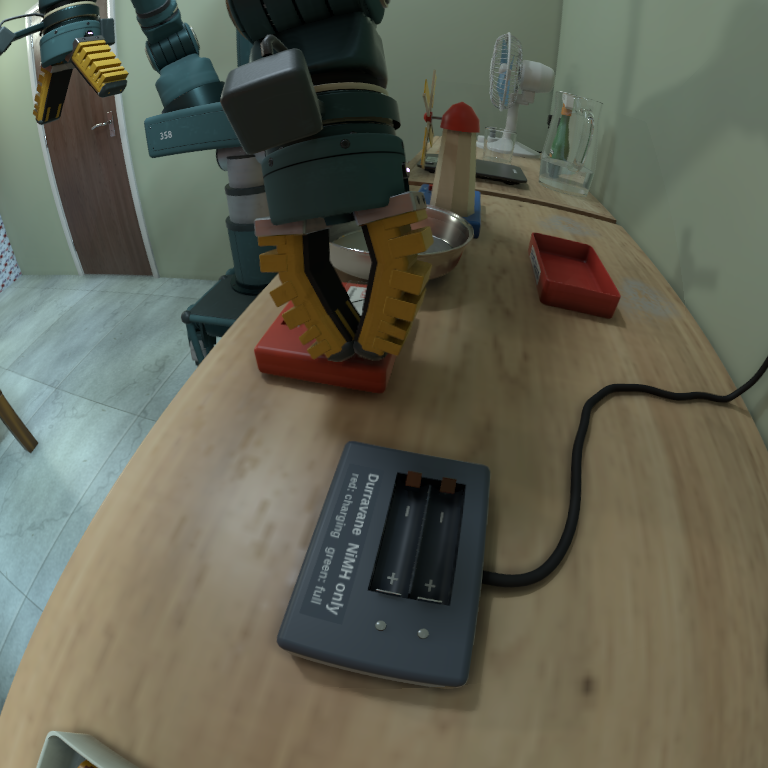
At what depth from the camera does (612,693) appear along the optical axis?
108 millimetres

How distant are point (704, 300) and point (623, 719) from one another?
1.346 ft

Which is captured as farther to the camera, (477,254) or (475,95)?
(475,95)

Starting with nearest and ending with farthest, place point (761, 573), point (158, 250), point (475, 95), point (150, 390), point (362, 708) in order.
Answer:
point (362, 708) < point (761, 573) < point (475, 95) < point (150, 390) < point (158, 250)

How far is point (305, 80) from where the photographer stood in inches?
3.01

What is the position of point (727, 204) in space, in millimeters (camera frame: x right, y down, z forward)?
(364, -190, 264)

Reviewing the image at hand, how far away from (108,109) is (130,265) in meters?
1.023

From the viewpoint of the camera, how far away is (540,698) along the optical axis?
112 mm

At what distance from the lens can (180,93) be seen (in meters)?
0.587

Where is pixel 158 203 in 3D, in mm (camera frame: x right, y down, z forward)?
(-1237, -990, 1720)

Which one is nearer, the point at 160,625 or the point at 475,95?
the point at 160,625

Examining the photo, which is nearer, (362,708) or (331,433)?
(362,708)

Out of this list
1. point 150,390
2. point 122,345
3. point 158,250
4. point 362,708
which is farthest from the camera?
point 158,250

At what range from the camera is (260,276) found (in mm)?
915

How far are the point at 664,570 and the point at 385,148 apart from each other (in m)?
0.244

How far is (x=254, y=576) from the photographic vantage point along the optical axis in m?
0.151

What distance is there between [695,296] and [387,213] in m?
0.401

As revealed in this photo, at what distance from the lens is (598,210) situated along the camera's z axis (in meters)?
0.605

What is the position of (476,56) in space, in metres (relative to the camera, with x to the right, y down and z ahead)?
(0.340, -1.205, 1.041)

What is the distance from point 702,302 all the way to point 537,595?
0.384m

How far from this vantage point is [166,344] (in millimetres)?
1583

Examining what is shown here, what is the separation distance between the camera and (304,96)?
3.16 inches

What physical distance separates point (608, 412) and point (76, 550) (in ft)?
1.081
